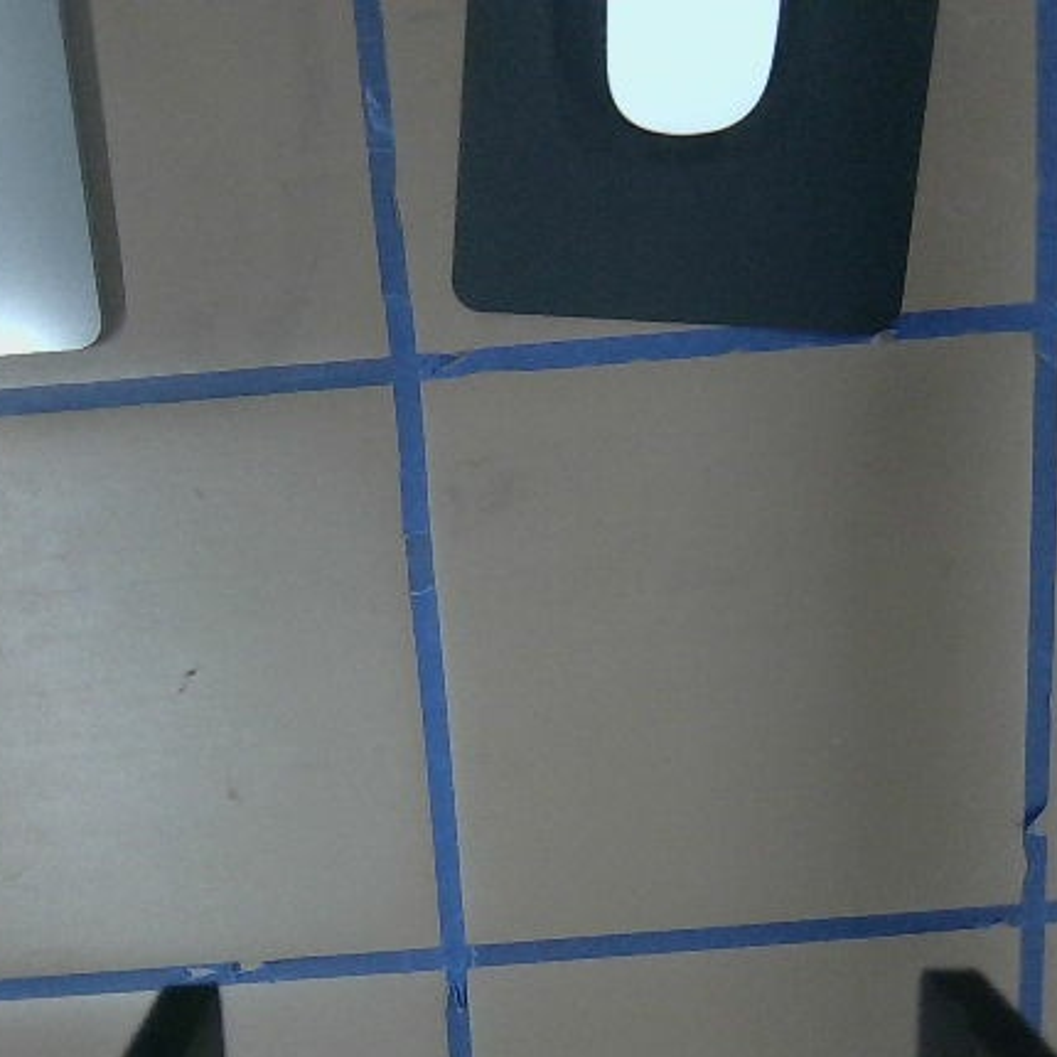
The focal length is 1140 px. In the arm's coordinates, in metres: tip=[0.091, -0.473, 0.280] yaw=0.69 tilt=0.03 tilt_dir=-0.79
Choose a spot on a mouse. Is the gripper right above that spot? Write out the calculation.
Mouse: at (689, 62)
Going straight down, the gripper lands at: (513, 641)
Offset right in the image ≈ 0.064 m
Offset up in the image ≈ 0.204 m
Image right, in the arm's axes = (cos(yaw), sin(yaw)) = (cos(0.69), sin(0.69)) = (0.771, 0.637)
Image up, in the arm's axes = (-sin(yaw), cos(yaw)) = (-0.637, 0.771)
Move = offset right * image right + offset up * image up = 0.064 * (0.771, 0.637) + 0.204 * (-0.637, 0.771) = (-0.081, 0.198) m
Goal = tip + move = (0.091, -0.473) + (-0.081, 0.198) = (0.010, -0.275) m
Length of the move = sqrt((-0.081)^2 + 0.198^2) = 0.214 m
Lined up (within 0.02 m)? 0.214 >= 0.02, so no
